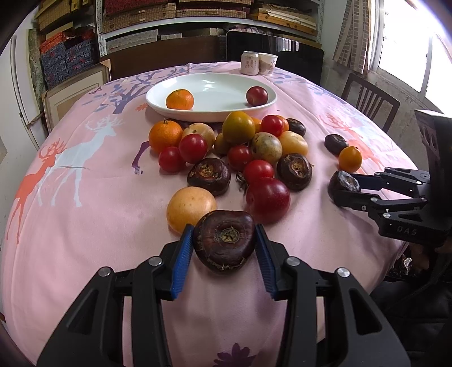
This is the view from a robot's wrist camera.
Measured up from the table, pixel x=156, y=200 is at 0.000m.
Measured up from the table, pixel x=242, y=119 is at 0.054m.
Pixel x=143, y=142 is 0.000m above the table.
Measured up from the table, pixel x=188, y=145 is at 0.036m.
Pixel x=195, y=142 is 0.040m above the table.
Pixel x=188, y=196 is 0.030m above the table.
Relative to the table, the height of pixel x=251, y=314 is 0.019m.
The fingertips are 0.018m off the table.
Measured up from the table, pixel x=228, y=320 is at 0.019m.
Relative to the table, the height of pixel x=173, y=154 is 0.022m.
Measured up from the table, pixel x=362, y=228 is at 0.017m.
